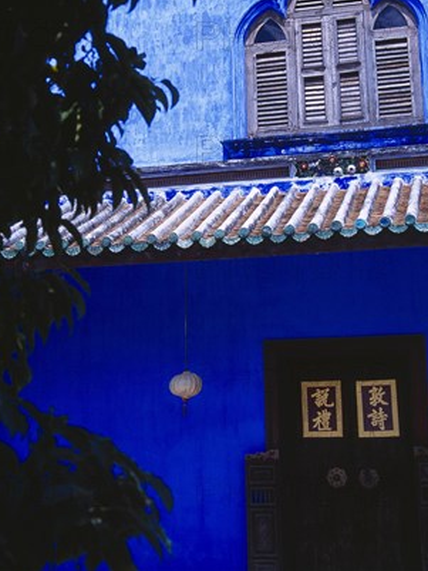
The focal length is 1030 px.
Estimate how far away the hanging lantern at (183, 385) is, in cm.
785.9
